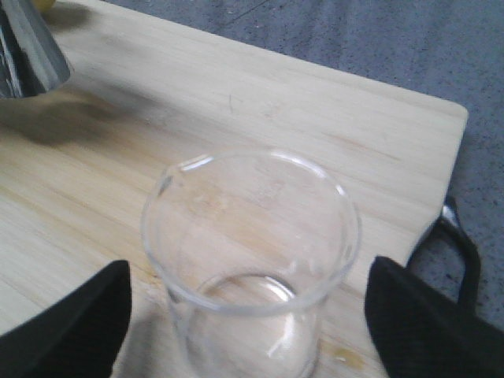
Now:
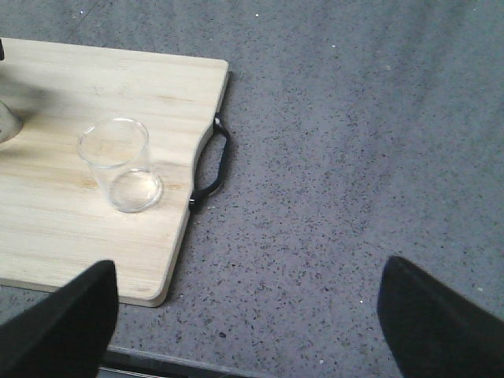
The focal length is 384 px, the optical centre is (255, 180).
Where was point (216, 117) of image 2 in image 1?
[446, 206]
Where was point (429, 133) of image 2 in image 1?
out of view
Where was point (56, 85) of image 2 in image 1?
[174, 80]
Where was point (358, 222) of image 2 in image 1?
out of view
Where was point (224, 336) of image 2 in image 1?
out of view
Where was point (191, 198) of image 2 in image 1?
out of view
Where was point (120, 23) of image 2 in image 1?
[288, 30]
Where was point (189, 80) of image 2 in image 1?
[393, 122]
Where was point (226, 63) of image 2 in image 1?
[465, 111]
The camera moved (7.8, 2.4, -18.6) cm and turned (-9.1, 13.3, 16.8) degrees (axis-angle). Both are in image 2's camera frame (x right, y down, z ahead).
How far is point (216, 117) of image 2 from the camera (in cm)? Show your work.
Same point in image 1: (446, 206)
Lens distortion: small
Without the rotation = (446, 206) rotated by (9.1, -13.3, -16.8) degrees = (338, 106)
Parallax in x = 338 - 216 = 122 px
Pixels from centre = 338 - 255 = 83 px
Depth = (focal length × move right - pixels from centre × move ahead) / parallax = (384 × 7.8 - 83 × (-18.6)) / 122 = (2995.2 - (-1543.8)) / 122 = 4539 / 122 = 37.2 cm
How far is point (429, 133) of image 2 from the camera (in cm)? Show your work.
Same point in image 1: out of view, so can't triangulate
Estimated depth ≈ 39.0 cm
